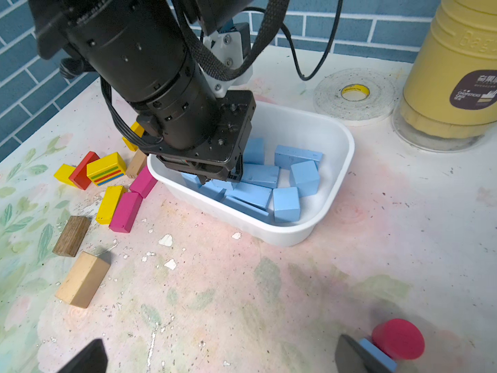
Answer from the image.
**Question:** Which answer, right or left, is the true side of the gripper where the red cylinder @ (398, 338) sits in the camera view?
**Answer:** Right

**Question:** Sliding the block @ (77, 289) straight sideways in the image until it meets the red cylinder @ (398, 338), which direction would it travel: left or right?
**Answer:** Right

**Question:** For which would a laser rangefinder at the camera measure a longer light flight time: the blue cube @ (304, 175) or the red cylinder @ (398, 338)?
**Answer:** The blue cube

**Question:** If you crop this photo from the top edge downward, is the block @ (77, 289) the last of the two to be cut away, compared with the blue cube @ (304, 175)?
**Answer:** Yes

